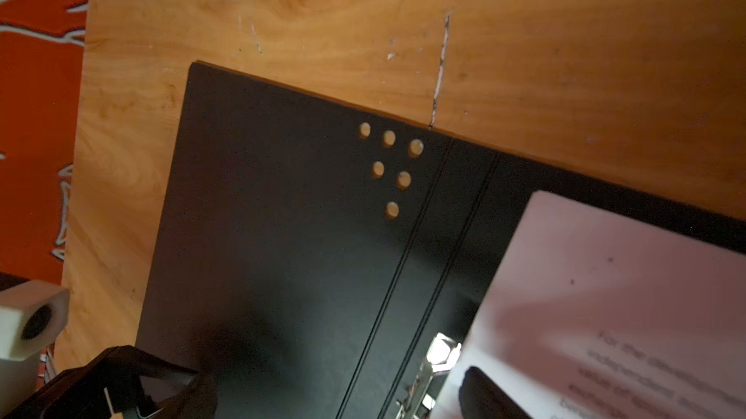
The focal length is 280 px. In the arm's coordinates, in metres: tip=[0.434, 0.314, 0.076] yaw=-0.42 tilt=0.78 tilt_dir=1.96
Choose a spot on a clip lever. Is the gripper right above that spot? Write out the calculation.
Clip lever: pixel (425, 370)
Where the gripper would land: (400, 337)
Error right in the image: about 0.013 m
Error up in the image: about -0.012 m
Image right, in the arm's axes = (cos(yaw), sin(yaw)) = (cos(-0.42), sin(-0.42)) = (0.913, -0.408)
Image up, in the arm's axes = (-sin(yaw), cos(yaw)) = (0.408, 0.913)
Move = error right * image right + error up * image up = 0.013 * (0.913, -0.408) + (-0.012) * (0.408, 0.913) = (0.007, -0.016) m
New position = tip + move = (0.434, 0.314) + (0.007, -0.016) = (0.441, 0.298) m
Distance to move = sqrt(0.007^2 + (-0.016)^2) = 0.017 m
Lined up (within 0.02 m)? 0.017 < 0.02, so yes
